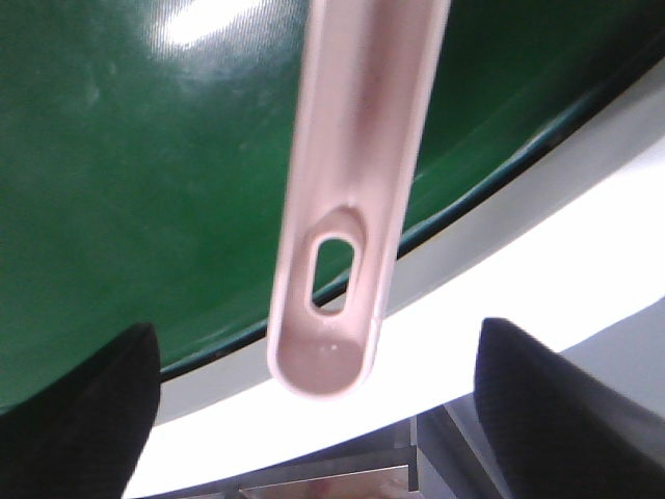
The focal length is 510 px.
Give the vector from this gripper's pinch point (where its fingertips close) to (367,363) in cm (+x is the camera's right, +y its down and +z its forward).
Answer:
(1.3, 0.7, 2.1)

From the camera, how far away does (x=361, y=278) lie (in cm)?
14.3

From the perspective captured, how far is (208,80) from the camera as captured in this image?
8.04 inches

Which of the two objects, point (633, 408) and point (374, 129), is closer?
point (633, 408)

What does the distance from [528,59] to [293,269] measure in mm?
117

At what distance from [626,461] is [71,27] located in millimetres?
218

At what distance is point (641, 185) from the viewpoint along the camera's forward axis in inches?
6.18

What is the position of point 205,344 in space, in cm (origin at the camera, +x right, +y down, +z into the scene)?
(-6.5, 6.6, 29.3)

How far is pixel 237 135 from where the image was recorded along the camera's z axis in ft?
0.713

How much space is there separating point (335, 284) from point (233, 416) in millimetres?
87

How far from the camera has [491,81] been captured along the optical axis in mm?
191

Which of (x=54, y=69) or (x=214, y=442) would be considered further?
(x=214, y=442)

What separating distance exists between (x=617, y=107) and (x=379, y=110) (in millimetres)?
97

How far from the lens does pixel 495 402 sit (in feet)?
0.386

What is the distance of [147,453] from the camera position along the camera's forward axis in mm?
292

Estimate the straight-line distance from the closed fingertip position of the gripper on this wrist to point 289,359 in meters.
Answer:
0.029

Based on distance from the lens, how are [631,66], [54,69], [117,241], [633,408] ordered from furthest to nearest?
[117,241], [54,69], [631,66], [633,408]

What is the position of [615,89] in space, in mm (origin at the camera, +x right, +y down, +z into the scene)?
(103, -48, 179)

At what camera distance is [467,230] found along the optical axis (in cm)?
20.2

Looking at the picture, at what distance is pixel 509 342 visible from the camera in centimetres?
10.8

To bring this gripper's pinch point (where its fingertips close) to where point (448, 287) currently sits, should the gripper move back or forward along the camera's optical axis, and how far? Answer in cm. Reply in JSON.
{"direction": "forward", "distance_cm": 7.3}

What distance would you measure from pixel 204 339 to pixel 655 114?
238 millimetres

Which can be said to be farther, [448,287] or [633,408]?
[448,287]

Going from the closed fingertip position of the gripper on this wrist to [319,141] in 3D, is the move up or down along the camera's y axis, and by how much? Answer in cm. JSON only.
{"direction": "up", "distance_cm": 5.2}

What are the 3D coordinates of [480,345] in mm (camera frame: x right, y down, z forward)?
(49, 36, 158)

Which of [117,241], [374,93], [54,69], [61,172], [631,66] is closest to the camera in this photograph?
[374,93]

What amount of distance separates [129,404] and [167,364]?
0.701 ft
